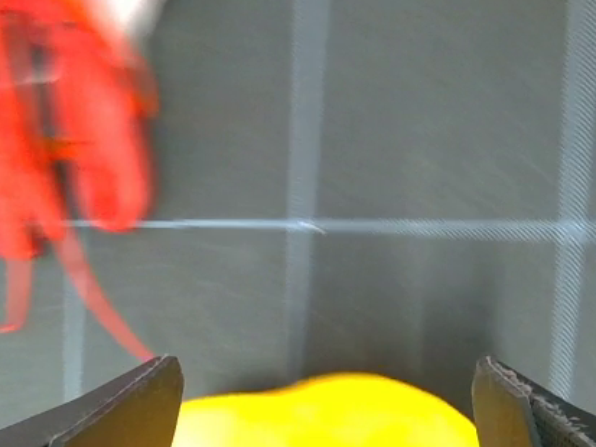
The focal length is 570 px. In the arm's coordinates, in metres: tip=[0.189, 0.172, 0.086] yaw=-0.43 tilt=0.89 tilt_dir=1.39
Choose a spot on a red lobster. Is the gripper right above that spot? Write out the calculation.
Red lobster: at (12, 13)
Where the gripper would land: (382, 352)
Error right in the image: about -0.159 m
Error up in the image: about 0.143 m
Image right, in the arm's axes = (cos(yaw), sin(yaw)) = (cos(-0.43), sin(-0.43)) = (0.909, -0.417)
Image up, in the arm's axes = (-sin(yaw), cos(yaw)) = (0.417, 0.909)
Move = error right * image right + error up * image up = -0.159 * (0.909, -0.417) + 0.143 * (0.417, 0.909) = (-0.085, 0.196) m
New position = tip + move = (0.189, 0.172) + (-0.085, 0.196) = (0.104, 0.368) m
Distance to move = sqrt((-0.085)^2 + 0.196^2) = 0.214 m
Lined up (within 0.02 m)? 0.214 >= 0.02, so no
